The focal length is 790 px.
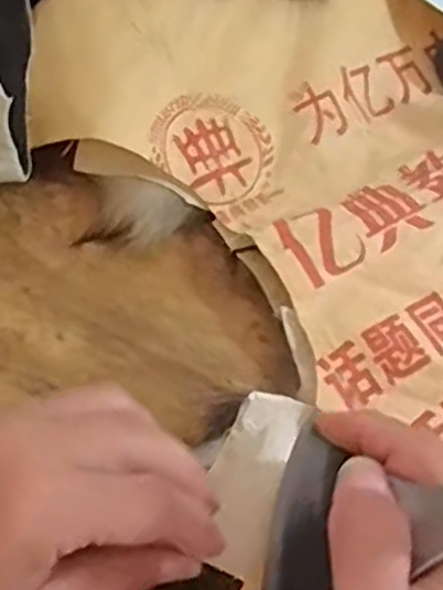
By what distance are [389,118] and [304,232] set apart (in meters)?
0.081

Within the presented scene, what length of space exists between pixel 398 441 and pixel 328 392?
5.7cm

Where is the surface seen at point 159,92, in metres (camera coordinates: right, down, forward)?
(-0.027, -0.088, 0.335)

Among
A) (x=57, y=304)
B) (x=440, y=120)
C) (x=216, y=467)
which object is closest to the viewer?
(x=216, y=467)

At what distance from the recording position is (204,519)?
256mm

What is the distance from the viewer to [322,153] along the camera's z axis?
34.7 centimetres

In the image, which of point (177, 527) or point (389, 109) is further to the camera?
point (389, 109)

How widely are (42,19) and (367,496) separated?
0.787ft

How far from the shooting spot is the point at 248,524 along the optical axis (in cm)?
29.3

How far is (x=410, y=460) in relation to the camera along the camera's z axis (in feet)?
0.809

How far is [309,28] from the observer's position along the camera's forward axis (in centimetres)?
36.2

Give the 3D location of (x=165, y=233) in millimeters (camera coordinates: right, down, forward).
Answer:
(-24, -26, 333)

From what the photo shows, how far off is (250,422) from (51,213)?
0.414ft

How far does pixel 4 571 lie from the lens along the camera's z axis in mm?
216

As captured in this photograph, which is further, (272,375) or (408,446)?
(272,375)

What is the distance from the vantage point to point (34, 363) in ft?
1.045

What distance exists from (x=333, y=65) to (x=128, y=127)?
0.104 m

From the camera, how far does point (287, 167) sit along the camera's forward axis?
343 mm

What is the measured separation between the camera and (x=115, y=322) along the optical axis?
12.80 inches

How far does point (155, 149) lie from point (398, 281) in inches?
4.47

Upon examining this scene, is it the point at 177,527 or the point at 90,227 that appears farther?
the point at 90,227

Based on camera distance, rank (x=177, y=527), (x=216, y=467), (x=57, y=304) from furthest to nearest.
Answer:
(x=57, y=304), (x=216, y=467), (x=177, y=527)

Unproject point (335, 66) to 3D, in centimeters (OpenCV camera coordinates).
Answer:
(5.3, -10.7, 36.1)
